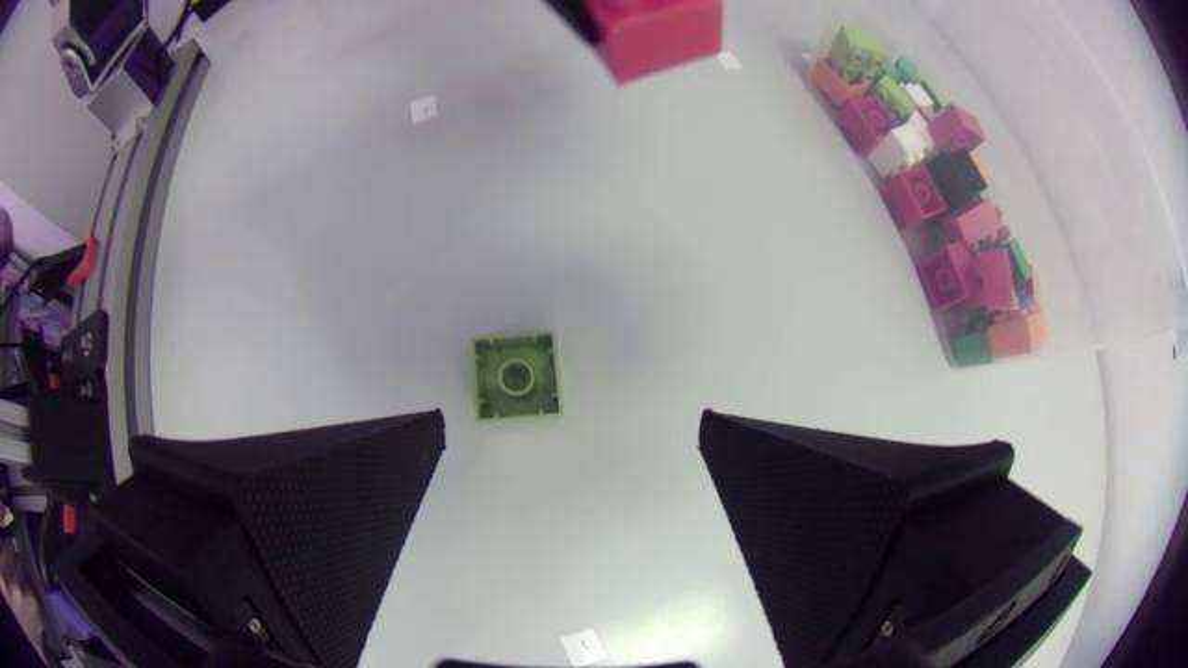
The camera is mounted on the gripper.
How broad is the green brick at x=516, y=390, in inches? 1.2 in
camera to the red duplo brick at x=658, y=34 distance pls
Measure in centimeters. 8.3 cm
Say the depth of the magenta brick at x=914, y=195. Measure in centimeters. 18.1 cm
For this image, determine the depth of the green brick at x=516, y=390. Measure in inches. 6.2 in
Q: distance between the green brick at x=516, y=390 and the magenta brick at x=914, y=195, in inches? 9.5 in
